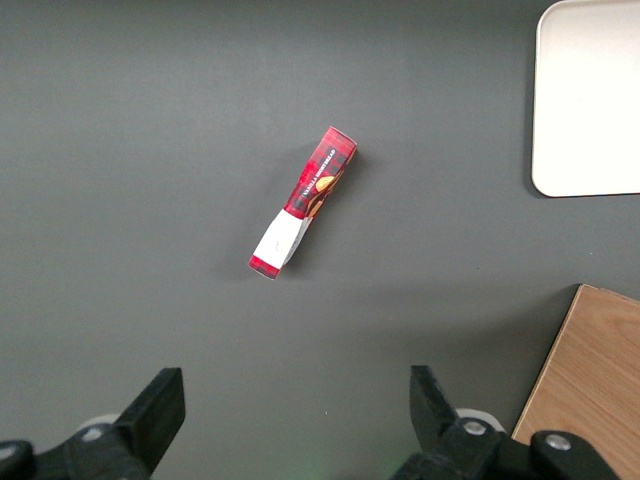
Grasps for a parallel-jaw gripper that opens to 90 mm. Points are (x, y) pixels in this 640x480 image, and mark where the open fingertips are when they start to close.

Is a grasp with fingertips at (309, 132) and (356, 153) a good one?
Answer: No

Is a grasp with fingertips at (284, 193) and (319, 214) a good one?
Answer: Yes

